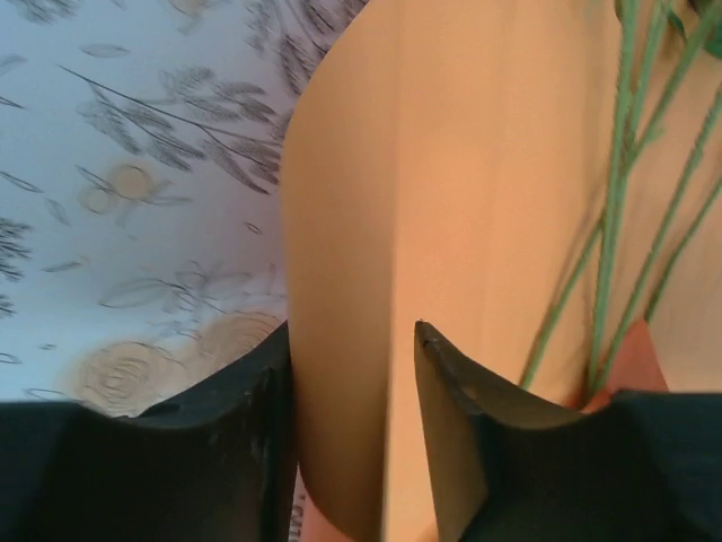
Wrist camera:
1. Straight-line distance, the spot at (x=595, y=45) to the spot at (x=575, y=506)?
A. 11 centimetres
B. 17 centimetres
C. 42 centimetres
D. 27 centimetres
D
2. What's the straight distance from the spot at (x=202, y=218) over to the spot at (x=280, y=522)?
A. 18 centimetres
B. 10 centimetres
B
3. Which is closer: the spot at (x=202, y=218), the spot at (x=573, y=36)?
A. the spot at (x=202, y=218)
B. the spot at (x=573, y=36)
A
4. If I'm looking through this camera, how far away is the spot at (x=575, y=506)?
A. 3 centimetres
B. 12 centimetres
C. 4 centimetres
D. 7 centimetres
C
